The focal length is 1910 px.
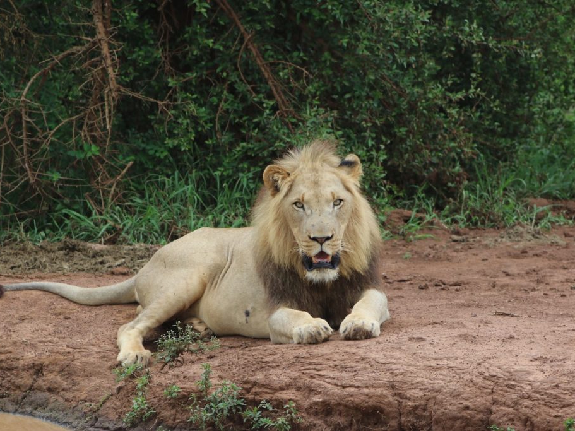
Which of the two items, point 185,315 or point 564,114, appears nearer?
point 185,315

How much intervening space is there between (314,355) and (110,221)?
754cm

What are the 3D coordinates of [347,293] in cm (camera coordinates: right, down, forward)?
(33, 43, 1051)

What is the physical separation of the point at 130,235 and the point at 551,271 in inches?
151

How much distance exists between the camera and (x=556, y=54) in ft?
66.6

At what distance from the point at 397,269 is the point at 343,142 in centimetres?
176

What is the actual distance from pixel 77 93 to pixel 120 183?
39.4 inches

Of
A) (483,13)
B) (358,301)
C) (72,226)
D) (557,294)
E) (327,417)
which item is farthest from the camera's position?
(483,13)

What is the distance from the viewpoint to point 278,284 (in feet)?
34.5

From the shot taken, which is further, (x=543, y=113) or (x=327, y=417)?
(x=543, y=113)

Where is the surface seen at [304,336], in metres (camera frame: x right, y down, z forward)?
(0.09, 0.62, 9.70)

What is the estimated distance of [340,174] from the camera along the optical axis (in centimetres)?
1052

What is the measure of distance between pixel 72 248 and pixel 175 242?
396cm

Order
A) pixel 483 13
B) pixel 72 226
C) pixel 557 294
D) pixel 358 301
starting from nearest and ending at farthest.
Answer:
pixel 358 301 → pixel 557 294 → pixel 72 226 → pixel 483 13

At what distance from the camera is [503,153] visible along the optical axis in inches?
813

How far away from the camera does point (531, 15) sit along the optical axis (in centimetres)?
2029

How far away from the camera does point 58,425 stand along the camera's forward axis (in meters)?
9.90

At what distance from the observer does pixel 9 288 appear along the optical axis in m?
13.0

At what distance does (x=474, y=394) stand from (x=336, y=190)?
226 centimetres

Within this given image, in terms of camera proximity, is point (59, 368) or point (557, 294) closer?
point (59, 368)

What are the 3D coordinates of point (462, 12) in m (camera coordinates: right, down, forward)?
(1.84, -2.13, 20.07)

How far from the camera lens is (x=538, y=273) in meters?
14.5

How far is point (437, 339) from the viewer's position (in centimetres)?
954
